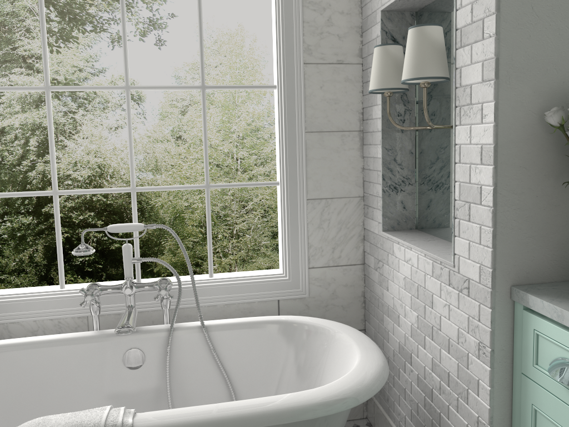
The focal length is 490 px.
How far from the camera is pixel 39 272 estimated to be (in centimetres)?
732

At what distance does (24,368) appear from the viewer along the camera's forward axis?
222 centimetres

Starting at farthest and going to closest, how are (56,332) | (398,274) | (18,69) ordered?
(18,69)
(56,332)
(398,274)

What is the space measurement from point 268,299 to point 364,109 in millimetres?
1165

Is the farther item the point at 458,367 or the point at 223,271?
the point at 223,271

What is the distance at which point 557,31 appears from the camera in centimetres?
155

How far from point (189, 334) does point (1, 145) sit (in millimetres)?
6081

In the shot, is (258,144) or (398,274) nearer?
(398,274)

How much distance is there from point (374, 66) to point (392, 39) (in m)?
0.29

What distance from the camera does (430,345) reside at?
6.68 feet

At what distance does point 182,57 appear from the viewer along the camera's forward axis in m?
7.41

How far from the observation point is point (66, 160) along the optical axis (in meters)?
7.24

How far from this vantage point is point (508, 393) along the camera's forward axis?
1.65 m

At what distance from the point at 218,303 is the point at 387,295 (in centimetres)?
90

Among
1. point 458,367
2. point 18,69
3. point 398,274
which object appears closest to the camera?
point 458,367

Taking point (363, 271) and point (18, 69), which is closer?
point (363, 271)

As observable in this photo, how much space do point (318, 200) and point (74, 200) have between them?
223 inches

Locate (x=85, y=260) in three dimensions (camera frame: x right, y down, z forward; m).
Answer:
(-3.00, 1.02, 7.42)

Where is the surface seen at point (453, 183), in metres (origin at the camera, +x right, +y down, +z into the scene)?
(0.62, -0.03, 1.80)

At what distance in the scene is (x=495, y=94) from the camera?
1.53 metres

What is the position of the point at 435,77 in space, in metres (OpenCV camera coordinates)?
(0.56, -0.43, 1.82)

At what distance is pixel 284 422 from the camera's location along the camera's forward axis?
1617 millimetres

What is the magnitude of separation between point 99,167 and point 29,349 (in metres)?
5.46
